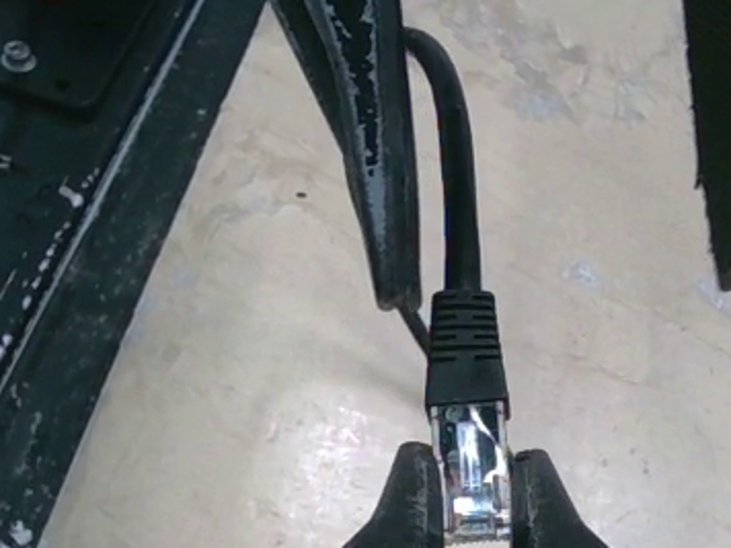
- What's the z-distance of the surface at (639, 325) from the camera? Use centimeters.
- 40.2 centimeters, roughly.
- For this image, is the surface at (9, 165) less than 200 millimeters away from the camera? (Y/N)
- N
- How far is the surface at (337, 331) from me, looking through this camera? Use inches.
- 14.6 inches, roughly.
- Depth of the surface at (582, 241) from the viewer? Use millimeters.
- About 426 millimeters from the camera.
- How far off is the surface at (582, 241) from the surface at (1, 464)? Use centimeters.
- Approximately 26.5 centimeters.
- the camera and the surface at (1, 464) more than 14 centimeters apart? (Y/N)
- Y
